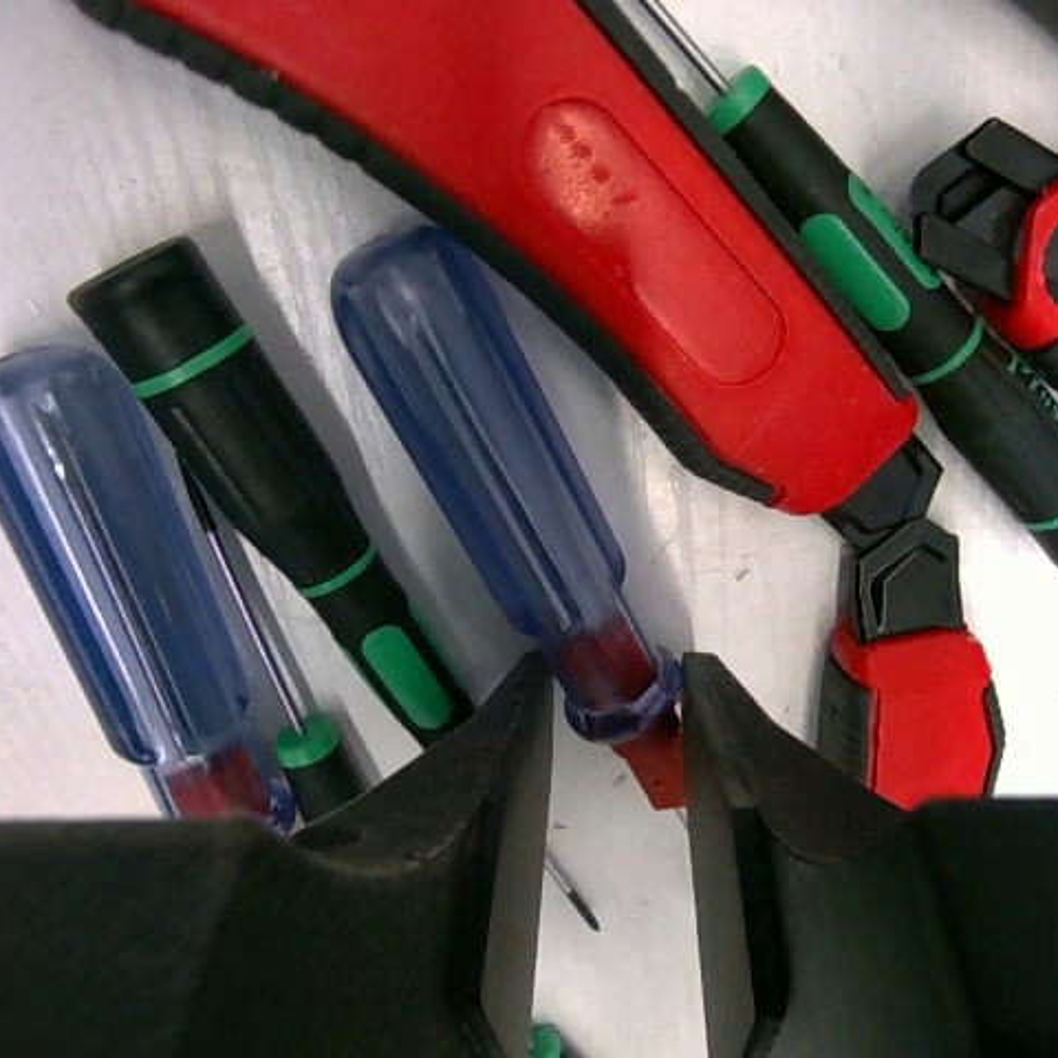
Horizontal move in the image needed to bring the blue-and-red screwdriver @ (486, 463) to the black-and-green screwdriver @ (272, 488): left.
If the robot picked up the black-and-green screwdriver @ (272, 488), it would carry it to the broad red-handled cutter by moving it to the right in the frame.
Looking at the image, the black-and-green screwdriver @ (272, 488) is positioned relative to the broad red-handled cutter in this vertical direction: down.
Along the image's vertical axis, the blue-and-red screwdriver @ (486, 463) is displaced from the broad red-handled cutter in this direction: down.
